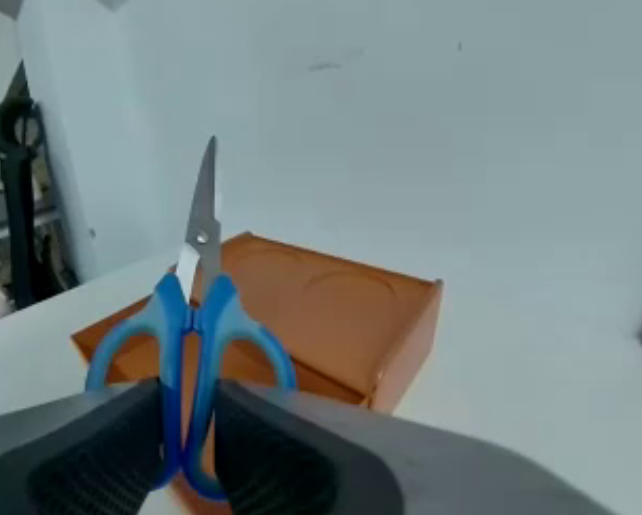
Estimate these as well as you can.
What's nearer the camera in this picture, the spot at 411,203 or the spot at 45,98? The spot at 411,203 is closer.
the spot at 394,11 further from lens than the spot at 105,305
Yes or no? no
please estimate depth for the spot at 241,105 It's about 528 mm away.
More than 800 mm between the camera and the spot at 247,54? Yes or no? no
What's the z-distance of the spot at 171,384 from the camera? Depth: 107 mm.
